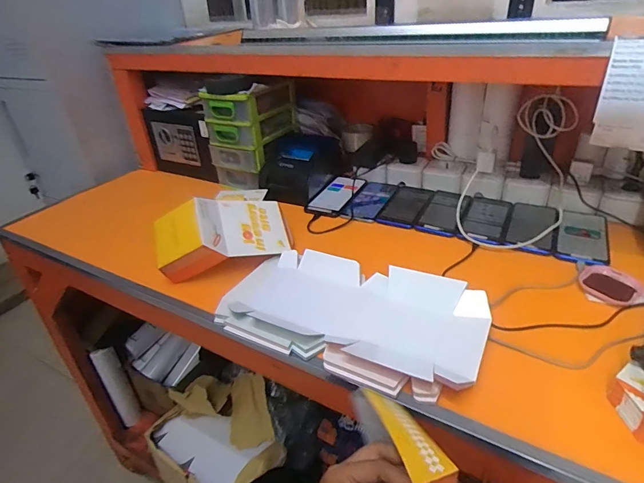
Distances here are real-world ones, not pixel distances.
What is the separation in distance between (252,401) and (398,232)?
602 millimetres

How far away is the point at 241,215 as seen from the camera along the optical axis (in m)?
0.682

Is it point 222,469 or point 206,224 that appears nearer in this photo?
point 206,224

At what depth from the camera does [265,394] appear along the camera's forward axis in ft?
3.344

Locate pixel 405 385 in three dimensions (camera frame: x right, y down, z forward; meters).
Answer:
(0.093, 0.160, 0.447)

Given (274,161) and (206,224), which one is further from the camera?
(274,161)

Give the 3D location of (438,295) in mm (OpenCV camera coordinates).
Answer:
(157, 72, 537)

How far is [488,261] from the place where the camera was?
644 mm

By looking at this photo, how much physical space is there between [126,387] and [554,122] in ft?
4.354

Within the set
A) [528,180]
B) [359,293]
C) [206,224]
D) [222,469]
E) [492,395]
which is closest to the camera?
[492,395]

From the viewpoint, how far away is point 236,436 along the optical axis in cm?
102.2

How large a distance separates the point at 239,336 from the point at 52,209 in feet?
2.367

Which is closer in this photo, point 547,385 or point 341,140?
point 547,385

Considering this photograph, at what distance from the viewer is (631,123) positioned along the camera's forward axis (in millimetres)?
493

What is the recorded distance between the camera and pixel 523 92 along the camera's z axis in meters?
0.809

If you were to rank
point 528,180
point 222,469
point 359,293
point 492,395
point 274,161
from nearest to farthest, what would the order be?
point 492,395 → point 359,293 → point 528,180 → point 274,161 → point 222,469

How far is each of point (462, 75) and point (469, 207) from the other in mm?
260

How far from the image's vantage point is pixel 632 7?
2.282 ft

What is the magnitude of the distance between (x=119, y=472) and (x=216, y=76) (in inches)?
53.78

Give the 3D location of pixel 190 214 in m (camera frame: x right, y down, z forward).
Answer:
(-0.205, -0.042, 0.627)

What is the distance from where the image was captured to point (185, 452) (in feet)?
3.375

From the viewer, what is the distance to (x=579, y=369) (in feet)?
1.496

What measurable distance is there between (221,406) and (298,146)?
0.668 metres
